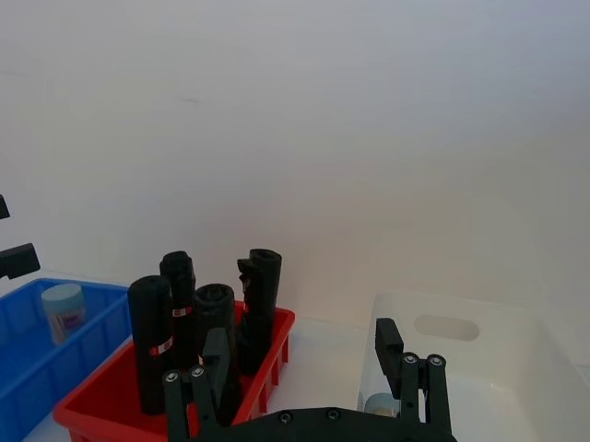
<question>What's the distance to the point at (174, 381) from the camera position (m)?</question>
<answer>0.139 m</answer>
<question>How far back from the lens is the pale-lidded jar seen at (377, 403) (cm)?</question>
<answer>39.6 cm</answer>
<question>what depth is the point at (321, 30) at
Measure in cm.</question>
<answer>47.5 cm</answer>
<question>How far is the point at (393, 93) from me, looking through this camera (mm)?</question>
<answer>474 mm</answer>
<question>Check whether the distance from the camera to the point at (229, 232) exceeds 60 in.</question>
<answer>No</answer>
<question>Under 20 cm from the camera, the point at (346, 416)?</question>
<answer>Yes</answer>
